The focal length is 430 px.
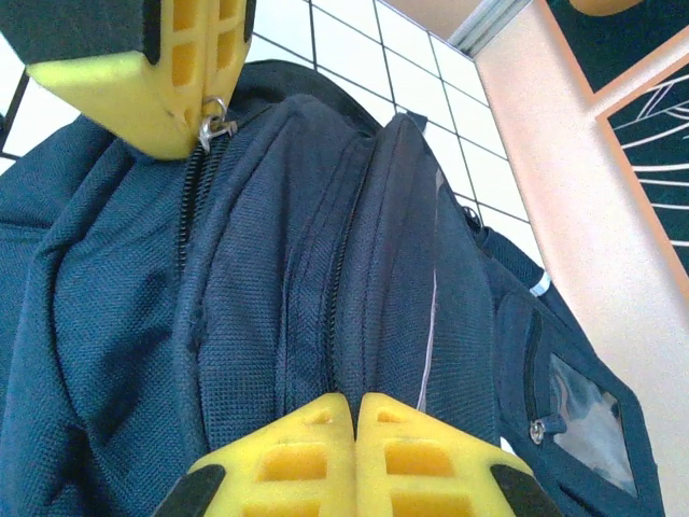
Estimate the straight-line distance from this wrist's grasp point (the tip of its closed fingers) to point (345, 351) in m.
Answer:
0.022

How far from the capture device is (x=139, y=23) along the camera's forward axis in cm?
8.8

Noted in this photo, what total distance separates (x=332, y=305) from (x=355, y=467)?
0.064 m

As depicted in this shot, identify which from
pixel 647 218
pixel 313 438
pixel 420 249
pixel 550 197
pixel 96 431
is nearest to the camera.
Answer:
pixel 313 438

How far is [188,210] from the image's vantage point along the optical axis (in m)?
0.116

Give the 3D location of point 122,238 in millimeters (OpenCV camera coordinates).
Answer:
(-62, -7, 118)

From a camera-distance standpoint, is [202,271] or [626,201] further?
[626,201]

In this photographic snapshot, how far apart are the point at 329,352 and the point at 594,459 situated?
0.875 ft

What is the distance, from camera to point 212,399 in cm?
9.7

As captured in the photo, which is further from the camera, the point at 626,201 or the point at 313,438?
the point at 626,201

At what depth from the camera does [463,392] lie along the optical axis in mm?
191

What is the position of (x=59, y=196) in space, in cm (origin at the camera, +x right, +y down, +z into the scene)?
(-9.7, -2.3, 14.4)

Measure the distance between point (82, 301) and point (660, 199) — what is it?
0.529m

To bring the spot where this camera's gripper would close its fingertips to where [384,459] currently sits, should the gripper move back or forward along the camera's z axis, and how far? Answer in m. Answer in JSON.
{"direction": "back", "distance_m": 0.028}

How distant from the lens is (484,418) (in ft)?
0.649

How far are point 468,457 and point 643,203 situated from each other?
19.94 inches

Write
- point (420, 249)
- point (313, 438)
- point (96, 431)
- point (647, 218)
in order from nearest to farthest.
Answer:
1. point (313, 438)
2. point (96, 431)
3. point (420, 249)
4. point (647, 218)

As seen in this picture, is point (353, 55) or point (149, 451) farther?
point (353, 55)

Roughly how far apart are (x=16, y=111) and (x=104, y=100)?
0.584 feet

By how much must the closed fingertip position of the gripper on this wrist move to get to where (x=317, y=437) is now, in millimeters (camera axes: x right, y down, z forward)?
(-7, -5, -21)

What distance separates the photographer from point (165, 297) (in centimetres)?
11.1

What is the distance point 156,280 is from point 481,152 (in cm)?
49.9

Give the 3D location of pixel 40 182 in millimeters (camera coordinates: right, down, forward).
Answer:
(-104, -28, 144)

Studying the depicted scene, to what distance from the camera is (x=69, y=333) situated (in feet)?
0.351

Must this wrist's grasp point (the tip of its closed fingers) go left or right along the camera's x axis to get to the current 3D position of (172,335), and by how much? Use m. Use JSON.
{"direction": "left", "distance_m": 0.043}

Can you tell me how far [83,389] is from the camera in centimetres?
10.1

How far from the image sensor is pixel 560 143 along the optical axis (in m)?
0.550
